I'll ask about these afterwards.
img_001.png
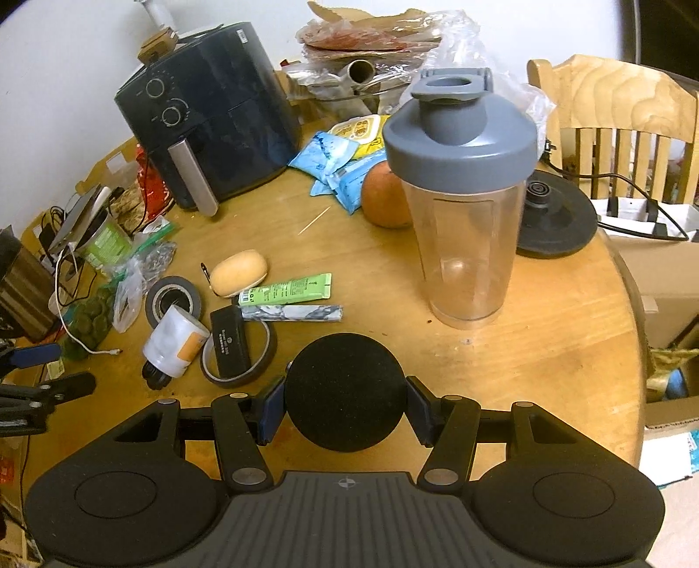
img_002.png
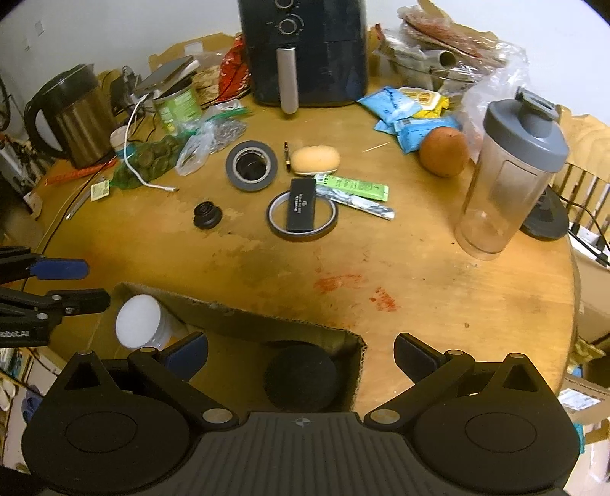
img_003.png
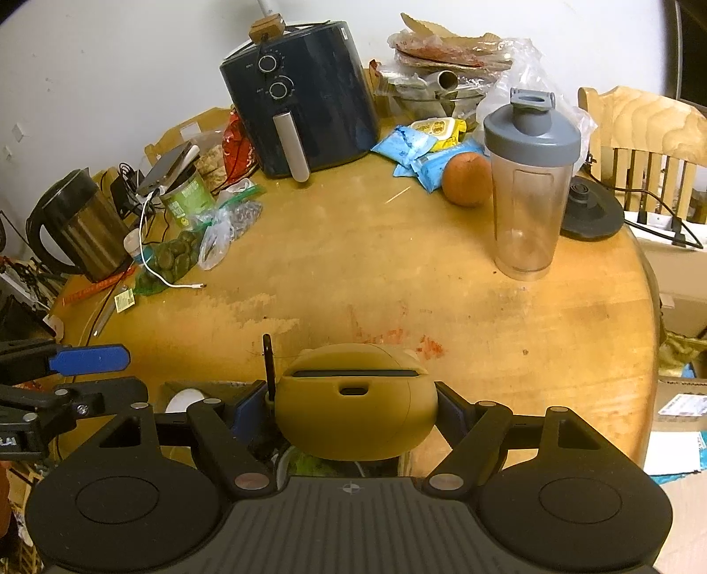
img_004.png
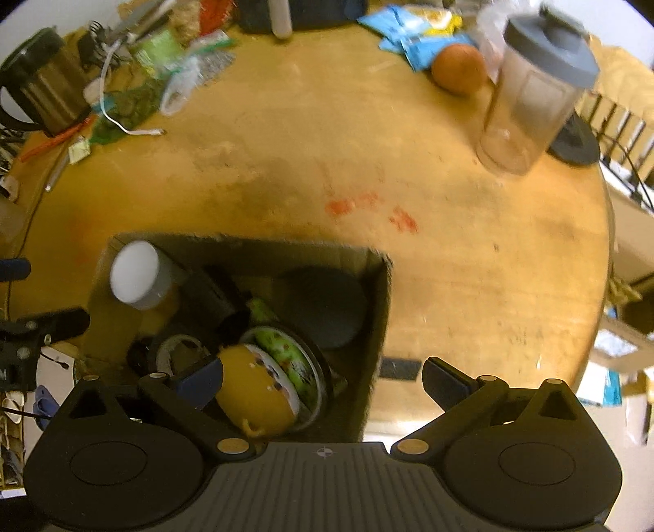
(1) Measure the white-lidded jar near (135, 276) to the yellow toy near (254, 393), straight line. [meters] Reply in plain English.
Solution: Straight line: 0.134 m.
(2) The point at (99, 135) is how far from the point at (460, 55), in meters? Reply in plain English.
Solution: Roughly 0.551 m.
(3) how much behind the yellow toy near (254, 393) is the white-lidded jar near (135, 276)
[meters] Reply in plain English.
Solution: The white-lidded jar near (135, 276) sits 0.033 m further back.
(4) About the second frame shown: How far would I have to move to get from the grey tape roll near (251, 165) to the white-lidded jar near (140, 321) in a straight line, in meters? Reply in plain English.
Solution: My estimate is 0.261 m.
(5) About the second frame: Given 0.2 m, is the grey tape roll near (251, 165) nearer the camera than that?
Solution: No
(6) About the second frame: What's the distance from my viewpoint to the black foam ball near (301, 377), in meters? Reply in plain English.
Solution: It's about 0.208 m away.
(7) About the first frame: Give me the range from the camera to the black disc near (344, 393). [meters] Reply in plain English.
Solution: Its depth is about 0.126 m.
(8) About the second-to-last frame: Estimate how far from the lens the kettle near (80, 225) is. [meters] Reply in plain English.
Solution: Maybe 0.519 m.
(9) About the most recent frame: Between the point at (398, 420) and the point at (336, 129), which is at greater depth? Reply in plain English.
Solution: My answer is the point at (336, 129).
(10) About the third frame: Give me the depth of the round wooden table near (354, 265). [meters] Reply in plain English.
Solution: It's about 0.424 m away.
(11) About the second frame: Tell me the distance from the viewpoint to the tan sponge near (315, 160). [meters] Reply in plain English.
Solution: Maybe 0.370 m.
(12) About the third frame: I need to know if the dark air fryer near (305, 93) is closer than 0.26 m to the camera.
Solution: No
